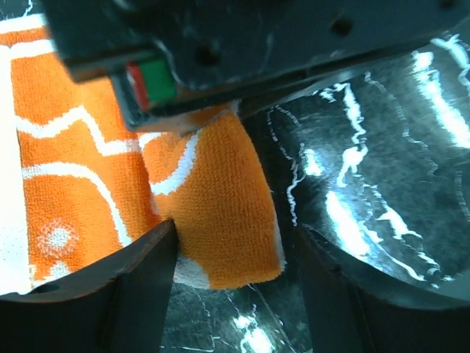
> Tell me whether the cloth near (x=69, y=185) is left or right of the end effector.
The answer is left.
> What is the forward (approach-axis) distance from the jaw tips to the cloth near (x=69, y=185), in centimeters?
The cloth near (x=69, y=185) is 2.4 cm ahead.
